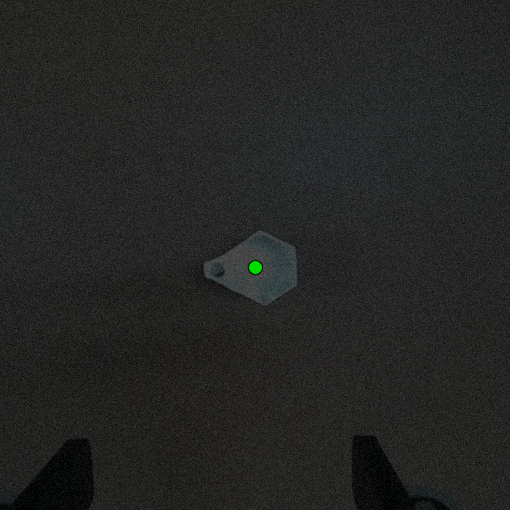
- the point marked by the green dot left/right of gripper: right
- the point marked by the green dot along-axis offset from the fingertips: 17.6 in
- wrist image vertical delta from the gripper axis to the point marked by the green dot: 1.1 in up
